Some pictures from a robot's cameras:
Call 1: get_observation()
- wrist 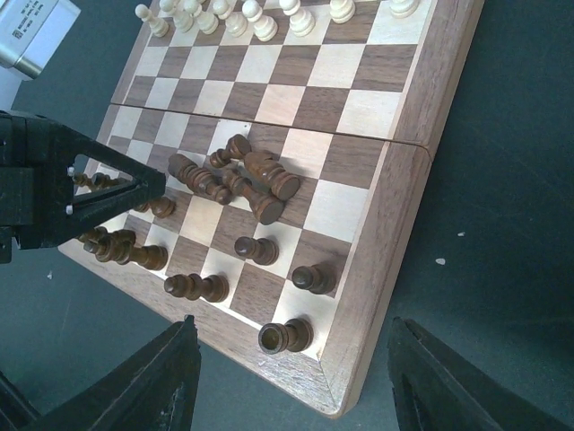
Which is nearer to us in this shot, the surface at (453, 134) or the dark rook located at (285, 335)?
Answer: The dark rook located at (285, 335)
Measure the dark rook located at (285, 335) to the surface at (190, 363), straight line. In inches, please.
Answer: 3.2 in
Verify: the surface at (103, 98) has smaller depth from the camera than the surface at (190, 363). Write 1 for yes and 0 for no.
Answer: 0
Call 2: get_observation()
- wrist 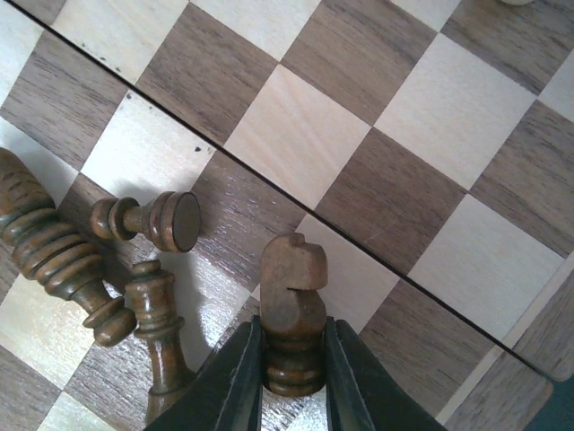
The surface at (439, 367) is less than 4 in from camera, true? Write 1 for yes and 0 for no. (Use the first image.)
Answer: 1
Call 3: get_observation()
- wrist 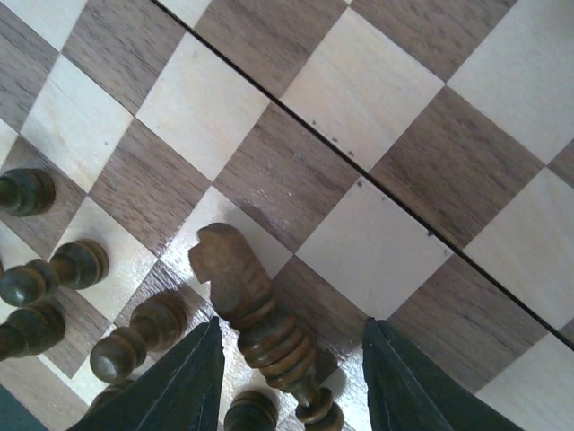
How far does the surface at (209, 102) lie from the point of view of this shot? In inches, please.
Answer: 3.8 in
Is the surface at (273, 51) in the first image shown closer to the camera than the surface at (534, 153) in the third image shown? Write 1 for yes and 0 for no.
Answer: 0
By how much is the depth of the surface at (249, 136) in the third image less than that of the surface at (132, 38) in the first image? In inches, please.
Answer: 11.3 in
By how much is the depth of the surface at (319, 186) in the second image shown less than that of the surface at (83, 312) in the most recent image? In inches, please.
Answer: 0.8 in
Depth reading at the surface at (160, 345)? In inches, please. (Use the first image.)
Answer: 2.9 in
